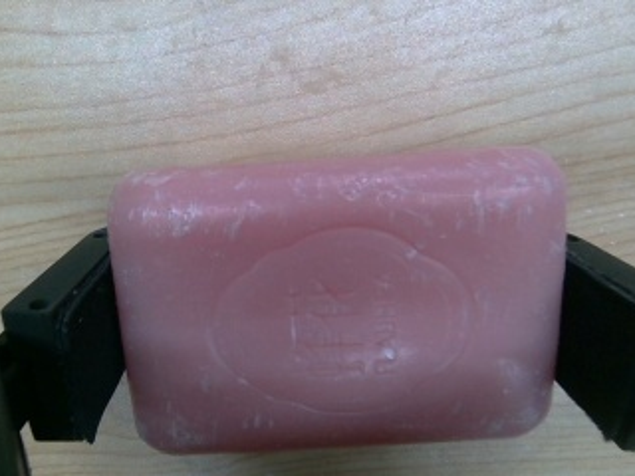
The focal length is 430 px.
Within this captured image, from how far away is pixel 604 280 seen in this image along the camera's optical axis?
7.3 centimetres

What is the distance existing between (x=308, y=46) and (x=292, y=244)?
4.7cm

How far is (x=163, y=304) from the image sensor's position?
69 mm

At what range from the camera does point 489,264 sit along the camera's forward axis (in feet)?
0.234

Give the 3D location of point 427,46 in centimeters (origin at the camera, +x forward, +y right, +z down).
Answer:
(9.2, 2.3, -4.0)

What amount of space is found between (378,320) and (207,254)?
3.0cm

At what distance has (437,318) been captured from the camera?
0.073 m

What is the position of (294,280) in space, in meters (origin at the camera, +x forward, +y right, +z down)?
(0.069, -0.004, 0.007)

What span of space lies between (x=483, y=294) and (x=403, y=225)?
18mm

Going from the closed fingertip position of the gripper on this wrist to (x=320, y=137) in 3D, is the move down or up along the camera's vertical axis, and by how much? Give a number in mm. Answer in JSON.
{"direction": "up", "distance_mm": 29}

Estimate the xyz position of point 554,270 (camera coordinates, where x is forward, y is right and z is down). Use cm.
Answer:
(7.4, 3.9, 0.5)

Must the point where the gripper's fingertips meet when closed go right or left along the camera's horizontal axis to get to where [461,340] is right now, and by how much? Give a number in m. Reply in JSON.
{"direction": "right", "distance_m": 0.024}

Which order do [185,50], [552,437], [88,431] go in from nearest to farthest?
[88,431] < [185,50] < [552,437]

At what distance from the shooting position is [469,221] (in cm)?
6.9

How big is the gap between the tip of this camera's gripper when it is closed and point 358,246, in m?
0.046

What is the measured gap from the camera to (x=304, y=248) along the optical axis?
6.8 centimetres

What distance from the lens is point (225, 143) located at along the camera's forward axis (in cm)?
9.3

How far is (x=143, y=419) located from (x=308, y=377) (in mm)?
31

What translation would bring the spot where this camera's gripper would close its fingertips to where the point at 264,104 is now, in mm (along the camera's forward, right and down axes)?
(-22, -11, -36)

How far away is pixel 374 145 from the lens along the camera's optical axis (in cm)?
9.5

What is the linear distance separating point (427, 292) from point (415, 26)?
5.6cm

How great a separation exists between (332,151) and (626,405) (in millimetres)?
68

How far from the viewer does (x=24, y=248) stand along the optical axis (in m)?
0.094

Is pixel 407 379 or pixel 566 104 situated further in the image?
pixel 566 104

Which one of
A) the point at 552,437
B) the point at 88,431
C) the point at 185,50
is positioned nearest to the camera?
the point at 88,431
